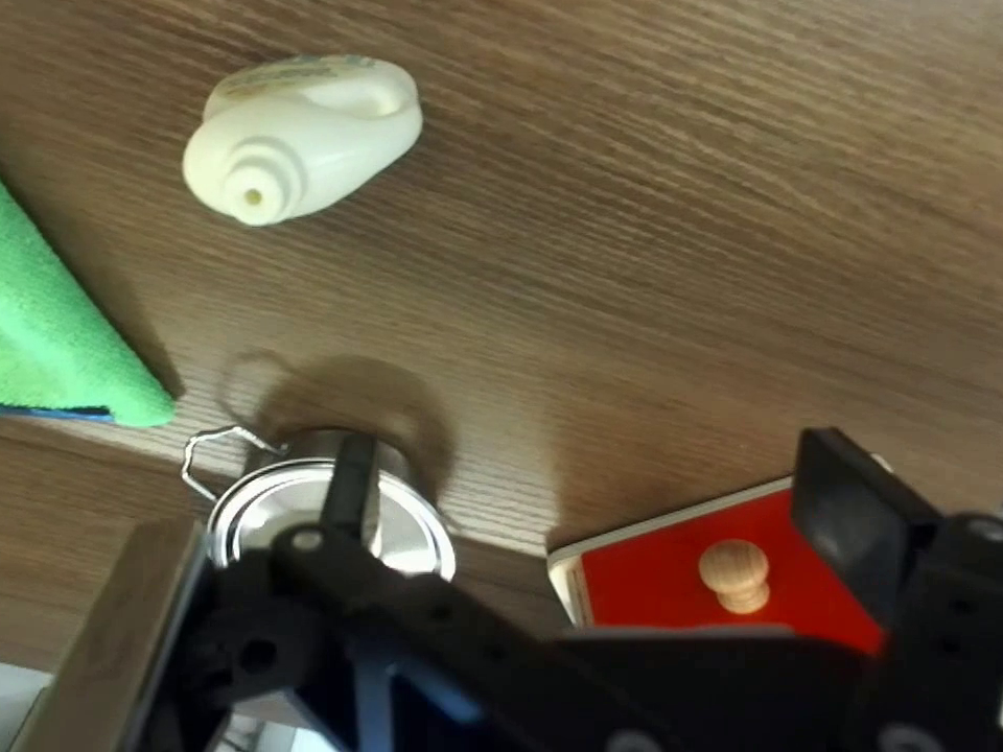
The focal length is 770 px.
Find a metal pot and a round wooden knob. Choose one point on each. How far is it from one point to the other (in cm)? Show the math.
Metal pot: at (273, 499), depth: about 29.7 cm
Round wooden knob: at (732, 565), depth: about 28.3 cm
Gap in the image plane: about 17.5 cm
Depth gap = 29.7 - 28.3 = 1.4 cm
Total distance = sqrt(gap in the image plane^2 + depth gap^2) = sqrt(17.5^2 + 1.4^2) = 17.6 cm
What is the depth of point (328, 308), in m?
0.29
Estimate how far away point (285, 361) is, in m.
0.30
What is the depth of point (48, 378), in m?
0.30
